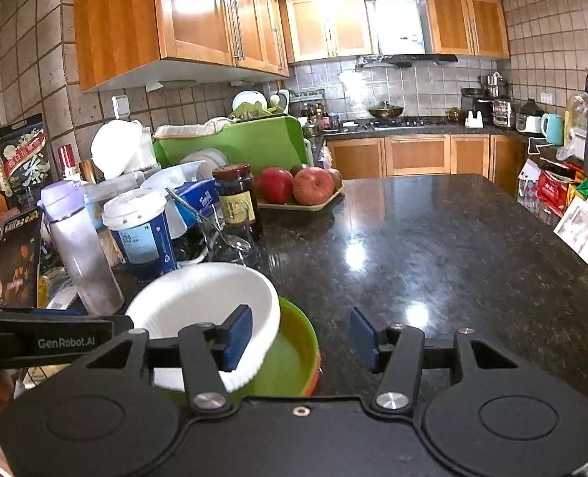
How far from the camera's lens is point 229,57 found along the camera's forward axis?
43.55 inches

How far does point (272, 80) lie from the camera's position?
2.535 metres

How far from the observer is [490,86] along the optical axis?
2262 millimetres

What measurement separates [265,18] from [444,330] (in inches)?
84.36

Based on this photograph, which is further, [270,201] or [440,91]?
[440,91]

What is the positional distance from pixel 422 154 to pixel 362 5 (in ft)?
4.694

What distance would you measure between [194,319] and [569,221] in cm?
171.3

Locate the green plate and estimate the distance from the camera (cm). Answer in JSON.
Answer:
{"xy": [291, 358], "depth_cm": 26.5}

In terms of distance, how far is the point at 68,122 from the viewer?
726 millimetres

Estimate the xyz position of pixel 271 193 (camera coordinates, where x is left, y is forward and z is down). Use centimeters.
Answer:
(4.4, 60.9, -8.8)

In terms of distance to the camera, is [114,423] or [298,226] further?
[298,226]

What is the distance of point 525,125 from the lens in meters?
1.742

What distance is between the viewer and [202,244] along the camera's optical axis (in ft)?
1.567

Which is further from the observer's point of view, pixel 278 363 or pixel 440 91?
pixel 440 91

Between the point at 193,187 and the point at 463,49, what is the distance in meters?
2.779

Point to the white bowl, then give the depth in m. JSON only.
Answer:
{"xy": [204, 296], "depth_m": 0.272}

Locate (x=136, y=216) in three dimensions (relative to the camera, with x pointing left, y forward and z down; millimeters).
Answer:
(182, 327, -25)

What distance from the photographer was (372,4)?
2079mm

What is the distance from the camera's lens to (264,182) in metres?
0.608
